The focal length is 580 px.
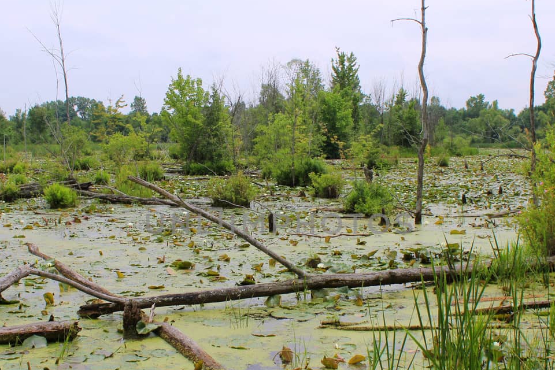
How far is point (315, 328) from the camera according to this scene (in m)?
3.95

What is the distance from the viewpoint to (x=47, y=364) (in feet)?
10.8

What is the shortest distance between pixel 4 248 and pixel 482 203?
9.05 m

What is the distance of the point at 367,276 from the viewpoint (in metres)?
4.68

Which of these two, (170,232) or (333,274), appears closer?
(333,274)

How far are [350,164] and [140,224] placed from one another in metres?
8.19

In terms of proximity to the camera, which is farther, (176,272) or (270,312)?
(176,272)

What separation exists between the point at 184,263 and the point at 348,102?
2699 centimetres

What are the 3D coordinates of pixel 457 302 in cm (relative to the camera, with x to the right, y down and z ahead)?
(74, 48, 235)

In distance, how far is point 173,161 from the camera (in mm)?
24135

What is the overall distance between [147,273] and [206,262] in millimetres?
764

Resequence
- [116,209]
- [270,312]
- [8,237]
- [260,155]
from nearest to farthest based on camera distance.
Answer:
[270,312], [8,237], [116,209], [260,155]

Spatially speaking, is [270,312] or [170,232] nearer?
[270,312]

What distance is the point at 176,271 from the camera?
231 inches

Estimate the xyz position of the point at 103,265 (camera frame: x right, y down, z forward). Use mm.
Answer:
(-1898, 877, 6260)

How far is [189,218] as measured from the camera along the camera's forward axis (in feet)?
34.1

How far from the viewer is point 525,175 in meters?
6.75

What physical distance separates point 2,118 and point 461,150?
30.8 metres

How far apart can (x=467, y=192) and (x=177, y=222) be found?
757cm

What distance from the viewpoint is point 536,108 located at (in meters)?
61.2

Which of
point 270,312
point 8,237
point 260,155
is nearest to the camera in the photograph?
point 270,312

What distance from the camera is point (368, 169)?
1078 cm

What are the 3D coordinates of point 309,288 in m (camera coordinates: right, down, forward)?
(0.26, 0.85, 4.67)
